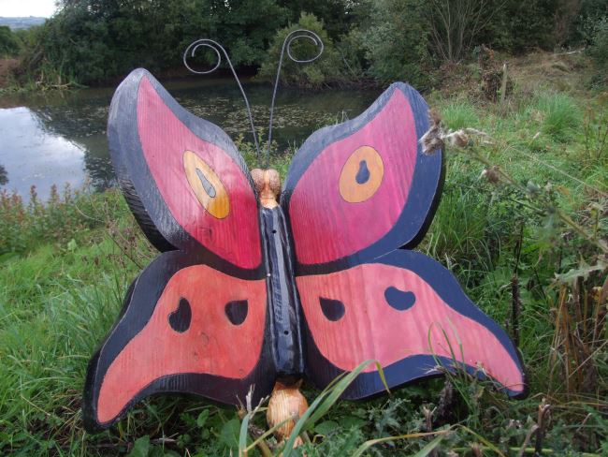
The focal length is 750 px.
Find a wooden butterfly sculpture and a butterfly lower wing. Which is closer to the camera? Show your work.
Wooden butterfly sculpture: pixel (282, 263), depth: about 182.8 cm
Butterfly lower wing: pixel (401, 327), depth: about 163.6 cm
Comparison: 163.6 < 182.8
Answer: butterfly lower wing
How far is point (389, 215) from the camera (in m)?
1.775
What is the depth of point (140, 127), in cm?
171.1
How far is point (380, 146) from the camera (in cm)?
185.4
